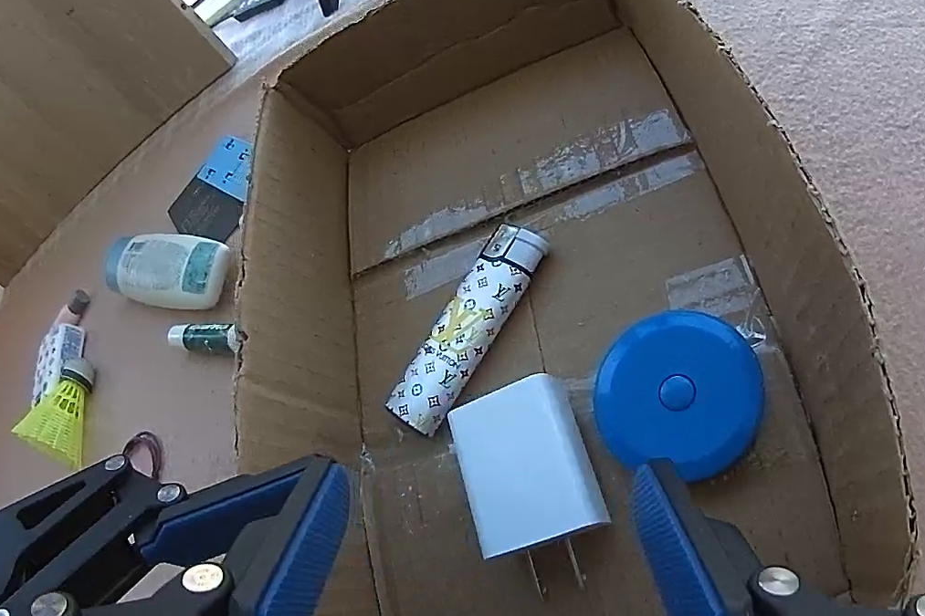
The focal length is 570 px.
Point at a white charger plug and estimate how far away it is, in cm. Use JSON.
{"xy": [529, 477], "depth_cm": 15.1}
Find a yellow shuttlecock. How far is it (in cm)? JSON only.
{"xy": [56, 413], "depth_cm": 30.5}
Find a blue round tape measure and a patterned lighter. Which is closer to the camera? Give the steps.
Blue round tape measure: pixel (678, 396), depth ≈ 14.9 cm
Patterned lighter: pixel (464, 331), depth ≈ 19.7 cm
Comparison: 14.9 < 19.7
Closer to the camera: blue round tape measure
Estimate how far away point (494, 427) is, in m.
0.16
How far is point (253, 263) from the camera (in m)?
0.19
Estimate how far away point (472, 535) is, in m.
0.18
